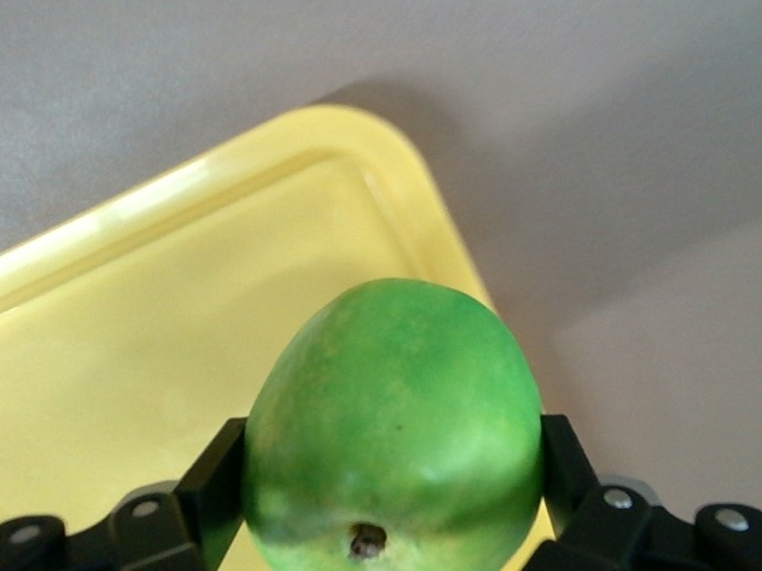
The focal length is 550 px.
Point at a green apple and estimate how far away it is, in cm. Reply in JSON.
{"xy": [394, 432], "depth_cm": 11.8}
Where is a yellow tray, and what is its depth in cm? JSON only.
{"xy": [135, 328], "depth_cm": 24.1}
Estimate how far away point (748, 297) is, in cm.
25.2
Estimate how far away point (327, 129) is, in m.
0.184
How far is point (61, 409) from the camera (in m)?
0.252
